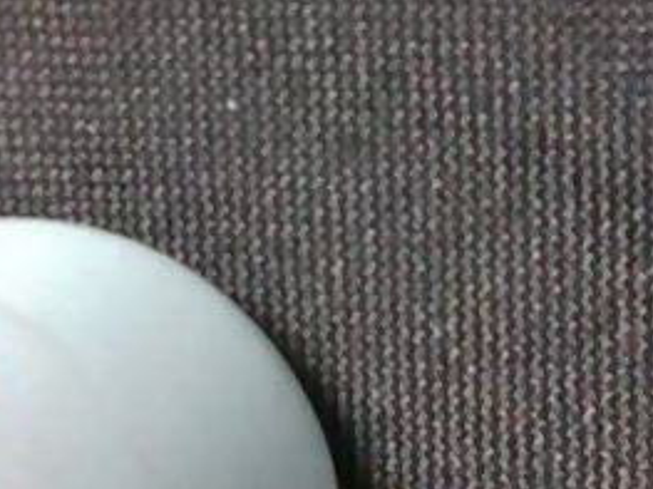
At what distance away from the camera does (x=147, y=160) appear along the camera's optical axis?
16.7 centimetres

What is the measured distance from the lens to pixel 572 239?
0.515ft

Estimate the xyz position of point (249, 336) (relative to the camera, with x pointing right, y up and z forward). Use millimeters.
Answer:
(-8, -9, 154)

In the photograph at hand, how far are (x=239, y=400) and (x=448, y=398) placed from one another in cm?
3.2

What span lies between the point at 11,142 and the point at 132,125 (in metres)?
0.01

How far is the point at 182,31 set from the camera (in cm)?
16.3

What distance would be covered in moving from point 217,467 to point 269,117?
48 millimetres

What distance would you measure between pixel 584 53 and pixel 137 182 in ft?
0.17

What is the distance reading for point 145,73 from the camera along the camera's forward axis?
0.17 meters

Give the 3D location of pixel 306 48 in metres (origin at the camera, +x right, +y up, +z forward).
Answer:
(-0.002, 0.021, 0.160)

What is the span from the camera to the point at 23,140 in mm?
170

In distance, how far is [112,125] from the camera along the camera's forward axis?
16.7cm

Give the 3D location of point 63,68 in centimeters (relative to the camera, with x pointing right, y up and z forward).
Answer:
(-2.9, 1.9, 16.7)

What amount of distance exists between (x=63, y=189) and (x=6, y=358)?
58mm

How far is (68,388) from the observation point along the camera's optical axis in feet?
0.38

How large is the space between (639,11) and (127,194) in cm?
5.8

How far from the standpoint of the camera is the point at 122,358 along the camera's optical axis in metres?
0.13

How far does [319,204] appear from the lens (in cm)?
16.3
